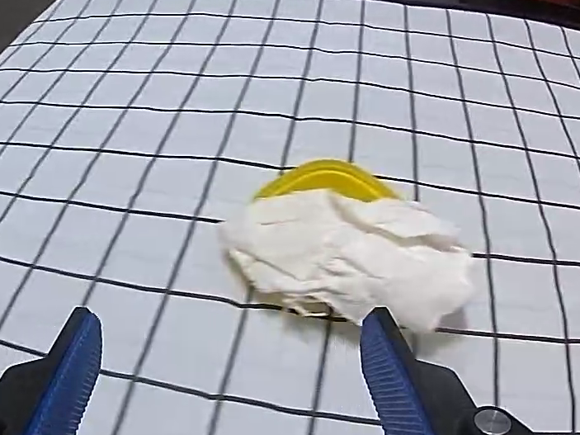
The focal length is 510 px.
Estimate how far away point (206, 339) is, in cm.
21.8
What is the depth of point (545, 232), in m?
0.24
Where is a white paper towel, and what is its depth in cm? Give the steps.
Position in the image: (312, 248)
Opposite edges: (220, 235), (471, 275)
Apparent size = √((471 − 220)² + (275 − 235)²) = 254 px
True size ≈ 11.3 cm
Depth = focal length × true size / apparent size = 510 × 11.3 / 254 = 22.7 cm
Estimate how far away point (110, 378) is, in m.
0.21
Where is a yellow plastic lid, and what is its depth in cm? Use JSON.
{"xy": [326, 173], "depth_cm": 25.4}
